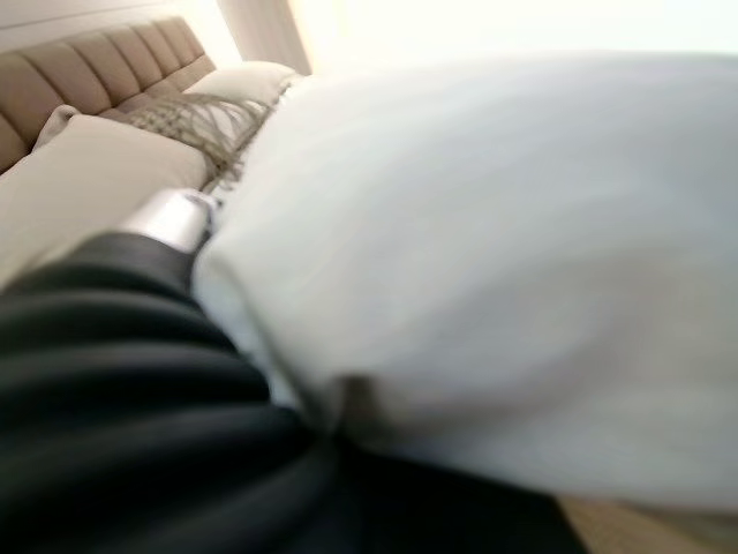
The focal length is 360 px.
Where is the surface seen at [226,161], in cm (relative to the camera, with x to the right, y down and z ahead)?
(-30.6, -24.0, 94.1)

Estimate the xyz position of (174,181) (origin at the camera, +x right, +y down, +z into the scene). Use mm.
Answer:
(-370, -156, 794)

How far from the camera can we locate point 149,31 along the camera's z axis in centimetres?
141.9

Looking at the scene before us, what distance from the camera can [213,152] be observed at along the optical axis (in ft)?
3.075

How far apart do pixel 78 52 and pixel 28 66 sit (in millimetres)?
208

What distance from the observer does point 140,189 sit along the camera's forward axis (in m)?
0.721

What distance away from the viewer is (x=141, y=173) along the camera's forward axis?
76.0 cm

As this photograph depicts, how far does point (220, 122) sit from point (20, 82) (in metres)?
0.442

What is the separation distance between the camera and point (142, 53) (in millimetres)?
1338

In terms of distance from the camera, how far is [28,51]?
90.4 centimetres

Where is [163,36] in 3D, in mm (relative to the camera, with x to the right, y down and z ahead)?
(-739, -883, 1505)

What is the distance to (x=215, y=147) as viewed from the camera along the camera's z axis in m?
0.945

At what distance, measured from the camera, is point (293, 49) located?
112.66 inches

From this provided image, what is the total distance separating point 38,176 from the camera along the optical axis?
0.673 metres

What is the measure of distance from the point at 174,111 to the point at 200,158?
0.655 feet
